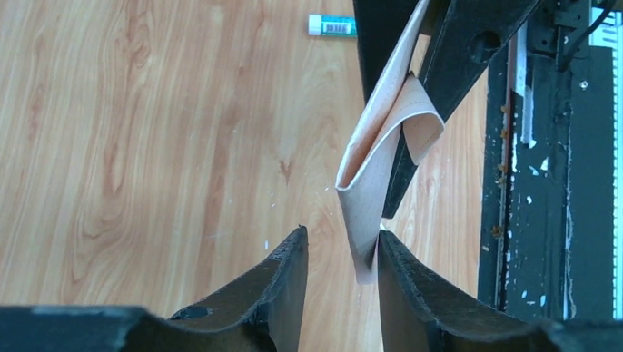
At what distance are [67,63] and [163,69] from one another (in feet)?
0.294

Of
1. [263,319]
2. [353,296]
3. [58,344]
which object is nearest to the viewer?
[58,344]

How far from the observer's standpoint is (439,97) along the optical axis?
0.121 metres

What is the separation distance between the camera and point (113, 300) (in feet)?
1.185

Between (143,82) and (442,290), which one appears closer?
(442,290)

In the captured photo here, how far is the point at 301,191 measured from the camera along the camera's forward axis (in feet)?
1.266

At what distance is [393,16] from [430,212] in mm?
307

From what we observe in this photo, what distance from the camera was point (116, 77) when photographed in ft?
1.316

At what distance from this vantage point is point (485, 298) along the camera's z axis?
376 millimetres

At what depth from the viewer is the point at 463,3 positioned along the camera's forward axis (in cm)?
9.8

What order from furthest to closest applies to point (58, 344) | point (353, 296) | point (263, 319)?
1. point (353, 296)
2. point (263, 319)
3. point (58, 344)

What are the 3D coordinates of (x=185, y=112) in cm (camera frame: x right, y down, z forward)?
(-12.2, -6.2, 39.7)

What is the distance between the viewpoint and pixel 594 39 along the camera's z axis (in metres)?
0.429

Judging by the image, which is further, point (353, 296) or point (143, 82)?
point (143, 82)

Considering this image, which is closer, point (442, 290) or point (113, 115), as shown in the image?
point (442, 290)

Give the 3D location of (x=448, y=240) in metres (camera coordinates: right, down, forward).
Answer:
(0.137, 0.065, 0.382)

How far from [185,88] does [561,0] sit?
0.422m

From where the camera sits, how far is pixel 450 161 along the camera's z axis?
398 mm

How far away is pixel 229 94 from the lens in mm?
402

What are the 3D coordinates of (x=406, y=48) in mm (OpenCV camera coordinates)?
(26, -34, 105)

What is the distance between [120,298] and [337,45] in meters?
0.321

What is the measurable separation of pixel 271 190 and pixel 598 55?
0.400m

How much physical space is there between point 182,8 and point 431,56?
0.372 metres
